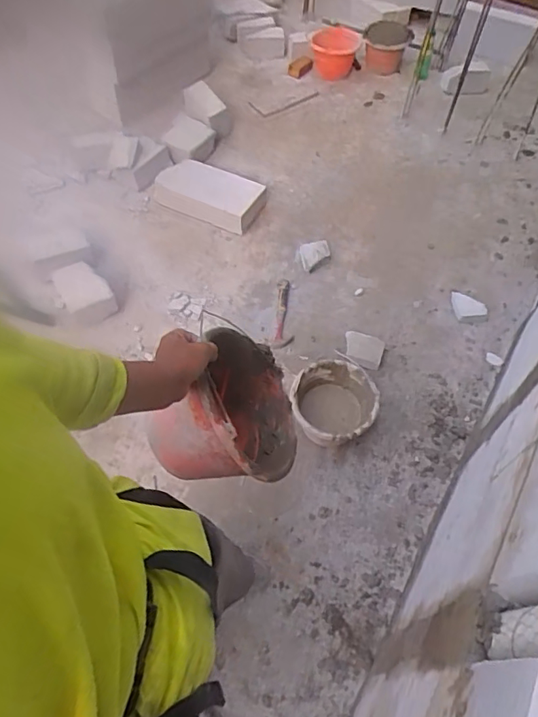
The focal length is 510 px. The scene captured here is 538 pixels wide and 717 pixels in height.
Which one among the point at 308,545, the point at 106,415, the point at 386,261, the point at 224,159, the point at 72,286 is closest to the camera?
the point at 106,415

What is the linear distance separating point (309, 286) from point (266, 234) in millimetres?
347

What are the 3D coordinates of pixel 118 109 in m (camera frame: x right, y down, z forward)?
(-0.696, -1.148, 2.343)

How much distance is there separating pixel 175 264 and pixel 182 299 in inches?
11.65

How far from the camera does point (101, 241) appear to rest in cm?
220.9

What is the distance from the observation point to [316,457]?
1.507 m

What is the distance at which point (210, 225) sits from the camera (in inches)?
80.23

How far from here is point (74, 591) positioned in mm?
275

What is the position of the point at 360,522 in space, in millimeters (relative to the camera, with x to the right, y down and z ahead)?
(256, 456, 1413)

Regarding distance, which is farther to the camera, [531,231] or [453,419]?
[531,231]

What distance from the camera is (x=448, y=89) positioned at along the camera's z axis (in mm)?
2511

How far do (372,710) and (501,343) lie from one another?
125.7 cm

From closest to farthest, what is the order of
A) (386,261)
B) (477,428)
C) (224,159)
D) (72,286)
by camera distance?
(477,428)
(72,286)
(386,261)
(224,159)

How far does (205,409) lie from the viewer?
2.303 ft

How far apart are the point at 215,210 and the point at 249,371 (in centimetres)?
131.7

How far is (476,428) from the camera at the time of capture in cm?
154.8

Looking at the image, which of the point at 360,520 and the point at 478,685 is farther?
the point at 360,520

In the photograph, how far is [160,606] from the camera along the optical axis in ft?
1.394

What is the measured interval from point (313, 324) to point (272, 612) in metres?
0.946

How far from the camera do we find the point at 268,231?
6.961 ft

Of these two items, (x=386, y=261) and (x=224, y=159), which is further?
(x=224, y=159)

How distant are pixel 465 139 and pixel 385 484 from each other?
1878 millimetres

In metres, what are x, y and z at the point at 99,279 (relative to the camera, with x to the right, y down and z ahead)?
(-0.601, -0.279, 1.797)
